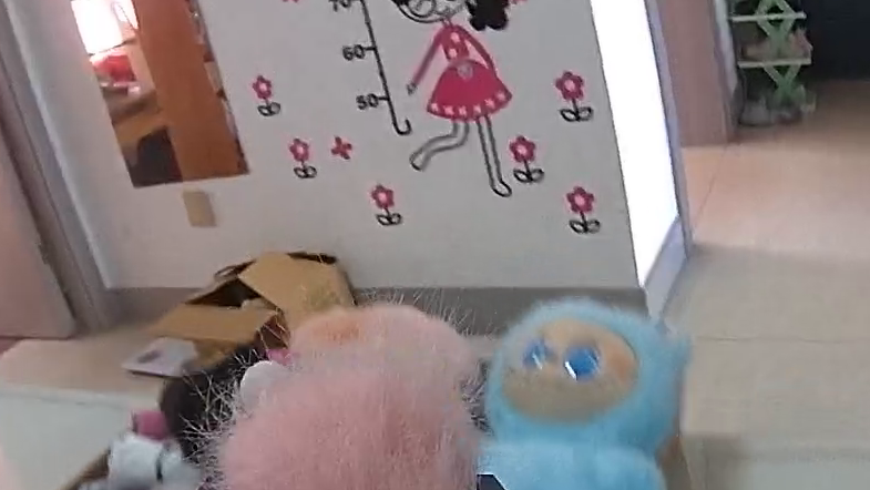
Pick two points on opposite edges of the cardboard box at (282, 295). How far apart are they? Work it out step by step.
Actual size ≈ 36.2 cm
Endpoints: (173, 336), (342, 273)
Size in the image = sqrt((342 - 173)^2 + (336 - 273)^2) = 180 px
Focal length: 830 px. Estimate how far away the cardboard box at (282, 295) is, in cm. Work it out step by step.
Distance = focal length * actual size / size in the image = 830 * 36.2 / 180 = 166.9 cm
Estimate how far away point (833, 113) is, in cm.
227.4
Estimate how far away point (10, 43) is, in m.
1.938
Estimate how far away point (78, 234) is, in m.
2.158
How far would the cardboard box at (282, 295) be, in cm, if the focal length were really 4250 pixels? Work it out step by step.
Distance = focal length * actual size / size in the image = 4250 * 36.2 / 180 = 854.7 cm
